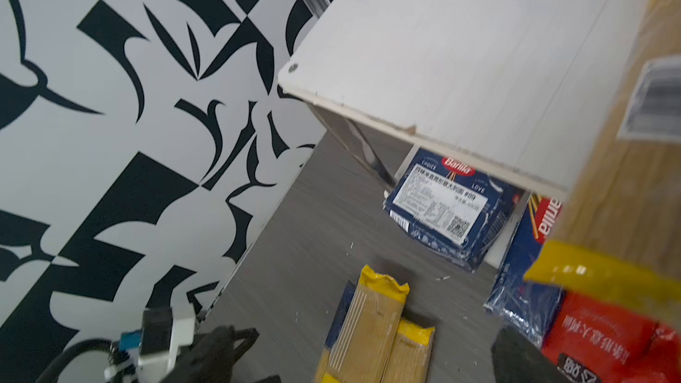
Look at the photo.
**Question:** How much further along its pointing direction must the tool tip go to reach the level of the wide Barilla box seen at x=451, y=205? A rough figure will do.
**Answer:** 11 inches

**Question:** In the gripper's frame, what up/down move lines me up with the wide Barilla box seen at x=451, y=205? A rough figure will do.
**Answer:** down 6 inches

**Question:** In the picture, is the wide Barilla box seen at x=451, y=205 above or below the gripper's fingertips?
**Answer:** above

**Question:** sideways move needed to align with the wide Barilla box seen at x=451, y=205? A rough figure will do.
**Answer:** right 5 inches

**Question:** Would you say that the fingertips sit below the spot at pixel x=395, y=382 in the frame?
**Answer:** no

